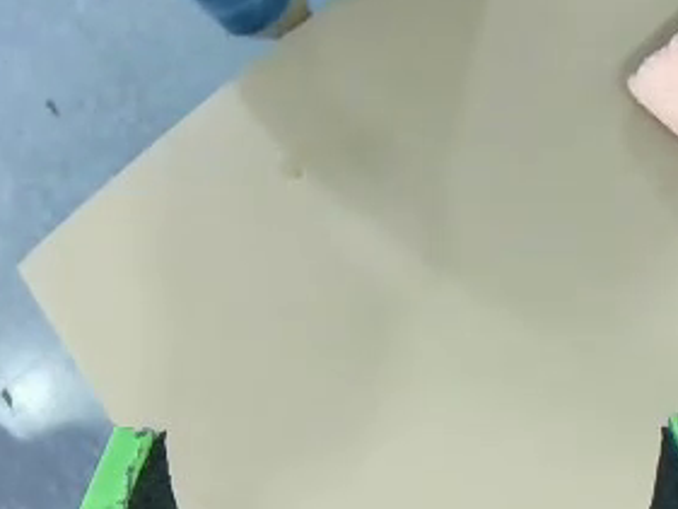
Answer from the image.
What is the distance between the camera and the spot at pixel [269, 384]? 71.8 cm
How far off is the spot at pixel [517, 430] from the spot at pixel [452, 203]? 19.1 cm
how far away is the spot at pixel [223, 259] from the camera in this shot 74.4 cm
